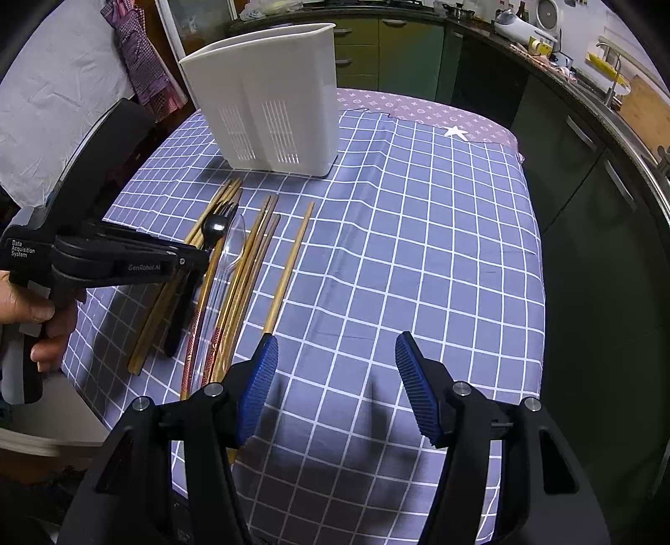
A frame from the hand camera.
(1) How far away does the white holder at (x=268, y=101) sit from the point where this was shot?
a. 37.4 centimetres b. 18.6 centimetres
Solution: b
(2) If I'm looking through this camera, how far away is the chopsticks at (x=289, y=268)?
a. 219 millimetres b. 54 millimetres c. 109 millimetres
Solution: a
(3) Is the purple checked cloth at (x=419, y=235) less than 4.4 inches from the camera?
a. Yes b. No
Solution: b
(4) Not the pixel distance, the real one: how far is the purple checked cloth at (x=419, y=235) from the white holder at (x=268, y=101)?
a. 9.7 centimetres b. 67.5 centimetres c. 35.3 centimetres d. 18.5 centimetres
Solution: d
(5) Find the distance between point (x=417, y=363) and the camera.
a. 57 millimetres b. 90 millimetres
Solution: b
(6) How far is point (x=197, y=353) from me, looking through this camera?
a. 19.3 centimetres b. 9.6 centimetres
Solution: a
